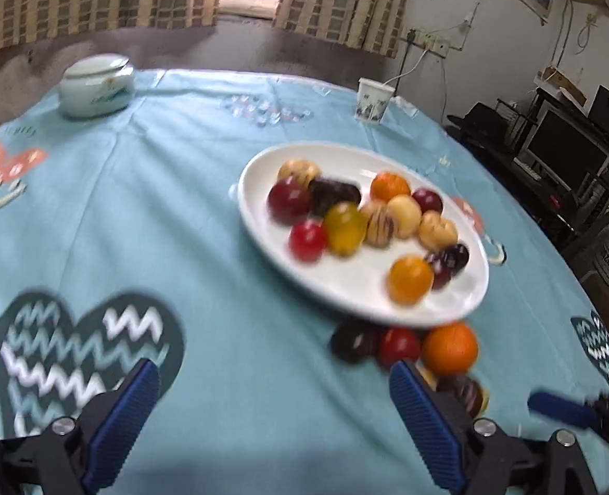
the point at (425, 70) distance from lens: 118 cm
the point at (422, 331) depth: 23 cm
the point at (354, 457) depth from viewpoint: 16 cm
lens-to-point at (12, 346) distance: 14 cm
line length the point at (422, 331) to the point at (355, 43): 101 cm
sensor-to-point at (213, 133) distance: 41 cm
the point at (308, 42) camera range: 103 cm
